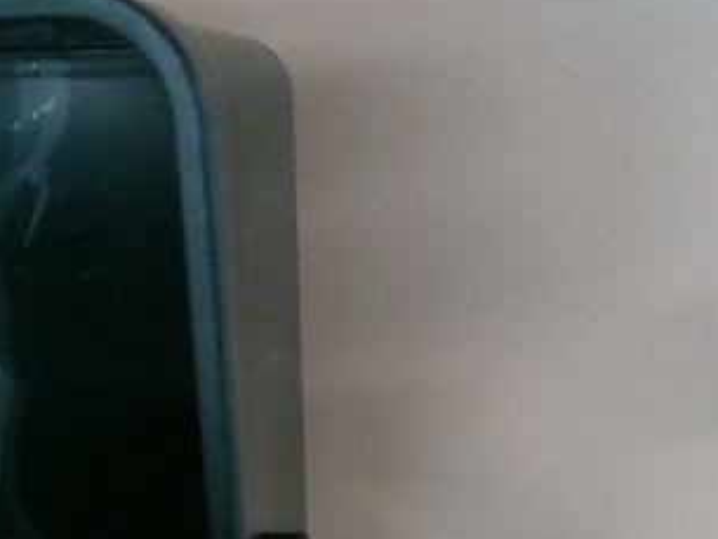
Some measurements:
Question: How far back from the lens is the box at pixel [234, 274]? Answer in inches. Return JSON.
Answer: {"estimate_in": 4.6}

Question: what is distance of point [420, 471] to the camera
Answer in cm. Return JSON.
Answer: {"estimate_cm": 25.4}

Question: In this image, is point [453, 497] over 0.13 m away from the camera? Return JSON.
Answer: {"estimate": true}

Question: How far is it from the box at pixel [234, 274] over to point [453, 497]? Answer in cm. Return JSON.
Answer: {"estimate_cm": 15.8}

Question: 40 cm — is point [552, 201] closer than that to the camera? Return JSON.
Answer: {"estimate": true}

